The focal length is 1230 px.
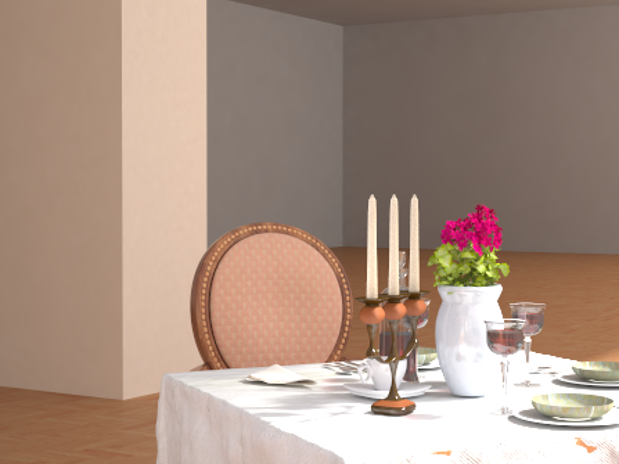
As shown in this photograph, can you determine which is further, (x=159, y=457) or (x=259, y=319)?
(x=259, y=319)

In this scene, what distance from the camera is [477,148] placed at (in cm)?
2088

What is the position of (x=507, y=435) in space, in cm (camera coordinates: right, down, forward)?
(26, 27, 163)

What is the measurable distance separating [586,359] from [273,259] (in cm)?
487

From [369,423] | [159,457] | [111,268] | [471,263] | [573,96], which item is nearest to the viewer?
[369,423]

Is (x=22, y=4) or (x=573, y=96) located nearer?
(x=22, y=4)

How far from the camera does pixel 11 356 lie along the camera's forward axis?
6.33 metres

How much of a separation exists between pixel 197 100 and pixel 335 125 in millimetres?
15823

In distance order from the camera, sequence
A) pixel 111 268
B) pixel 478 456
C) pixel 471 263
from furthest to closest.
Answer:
pixel 111 268 > pixel 471 263 > pixel 478 456

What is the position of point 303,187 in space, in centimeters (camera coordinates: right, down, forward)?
(-9, -77, 2127)

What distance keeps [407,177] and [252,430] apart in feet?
65.5

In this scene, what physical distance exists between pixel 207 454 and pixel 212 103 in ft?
56.7

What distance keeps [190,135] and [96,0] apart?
0.83 m

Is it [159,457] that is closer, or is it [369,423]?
[369,423]

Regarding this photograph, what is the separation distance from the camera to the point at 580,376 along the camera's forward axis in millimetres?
2057

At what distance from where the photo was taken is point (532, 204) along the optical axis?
20.4 meters

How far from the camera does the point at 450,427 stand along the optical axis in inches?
66.6

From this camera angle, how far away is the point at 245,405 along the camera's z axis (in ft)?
6.16

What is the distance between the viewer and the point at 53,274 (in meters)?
6.16

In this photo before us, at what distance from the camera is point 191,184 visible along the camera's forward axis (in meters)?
6.35

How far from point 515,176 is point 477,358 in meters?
18.9

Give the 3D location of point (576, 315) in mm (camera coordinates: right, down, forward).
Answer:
(2176, 676, 9922)

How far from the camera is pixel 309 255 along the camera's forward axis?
2.85 meters
